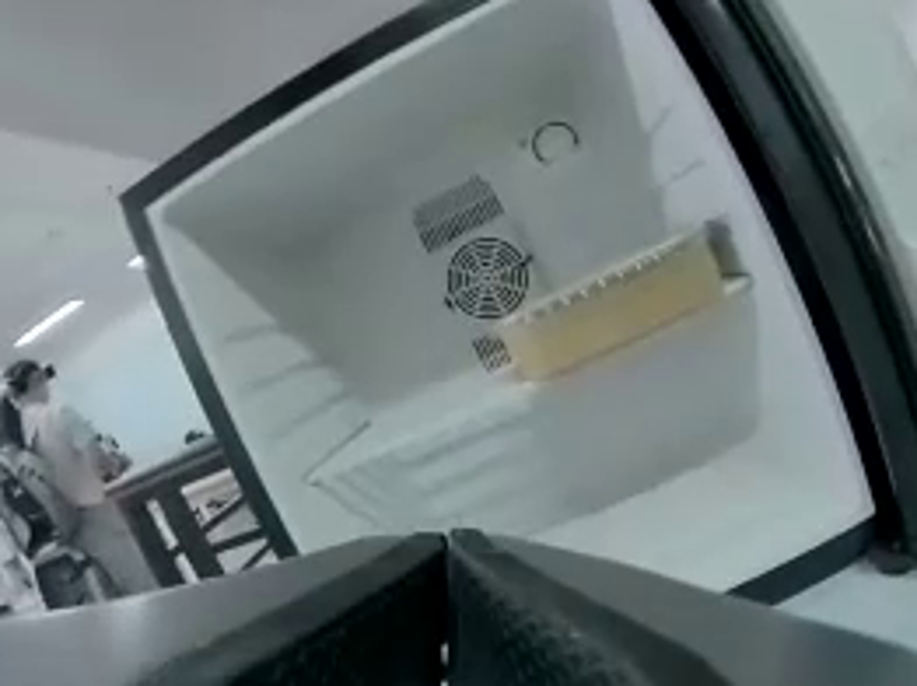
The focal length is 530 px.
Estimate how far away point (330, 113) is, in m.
0.339
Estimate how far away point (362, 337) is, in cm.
53.2
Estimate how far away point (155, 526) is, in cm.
110.1
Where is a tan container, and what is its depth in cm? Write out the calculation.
Position in the image: (621, 302)
Endpoints: (510, 359), (718, 260)
Span in pixels = sqrt((718 - 510)**2 + (359 - 260)**2) = 230 px
True span ~ 14.8 cm
Distance from the camera = focal length * true span / span in pixels = 530 * 14.8 / 230 = 34.1 cm
